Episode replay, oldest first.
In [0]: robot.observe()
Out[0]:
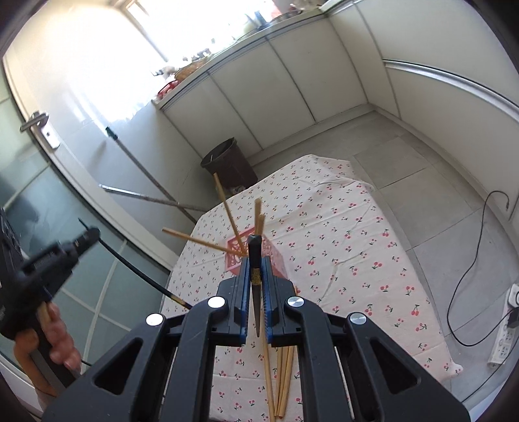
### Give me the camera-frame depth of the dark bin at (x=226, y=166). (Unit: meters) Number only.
1.087

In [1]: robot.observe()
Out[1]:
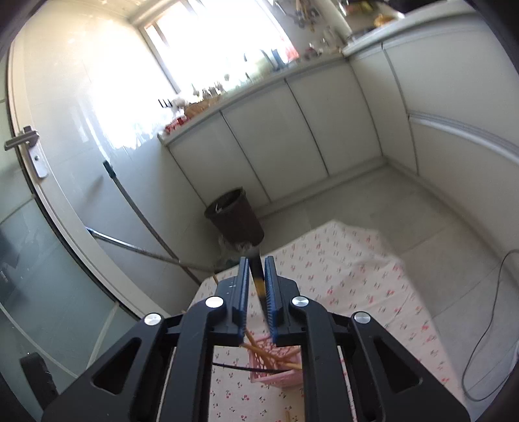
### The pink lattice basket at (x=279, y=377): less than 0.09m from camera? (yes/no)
no

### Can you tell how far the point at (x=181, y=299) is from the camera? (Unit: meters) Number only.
0.769

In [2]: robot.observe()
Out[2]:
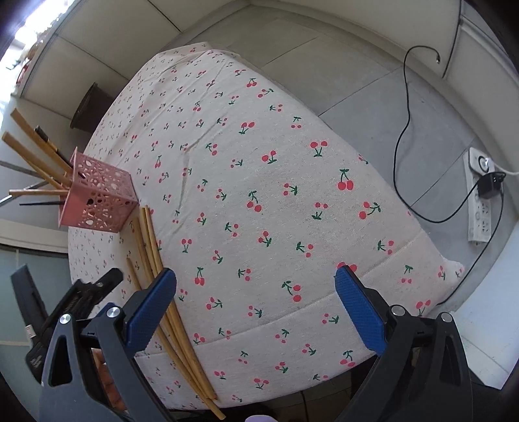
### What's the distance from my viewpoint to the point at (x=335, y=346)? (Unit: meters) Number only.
0.122

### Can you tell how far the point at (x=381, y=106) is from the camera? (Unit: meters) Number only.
0.369

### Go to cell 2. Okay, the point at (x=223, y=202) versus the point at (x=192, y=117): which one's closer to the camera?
point at (x=223, y=202)

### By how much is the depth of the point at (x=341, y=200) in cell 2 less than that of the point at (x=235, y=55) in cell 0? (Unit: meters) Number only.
0.734

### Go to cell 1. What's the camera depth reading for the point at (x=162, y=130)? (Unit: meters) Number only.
1.118

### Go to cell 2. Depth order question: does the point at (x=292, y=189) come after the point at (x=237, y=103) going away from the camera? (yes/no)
no

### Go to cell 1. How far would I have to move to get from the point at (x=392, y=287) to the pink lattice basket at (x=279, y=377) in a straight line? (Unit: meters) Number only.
0.267

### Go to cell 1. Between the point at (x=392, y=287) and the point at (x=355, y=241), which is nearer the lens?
point at (x=392, y=287)

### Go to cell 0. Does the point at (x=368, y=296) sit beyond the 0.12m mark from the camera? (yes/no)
yes

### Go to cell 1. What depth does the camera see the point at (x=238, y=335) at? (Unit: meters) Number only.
0.062

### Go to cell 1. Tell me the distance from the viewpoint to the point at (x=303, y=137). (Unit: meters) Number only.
1.057

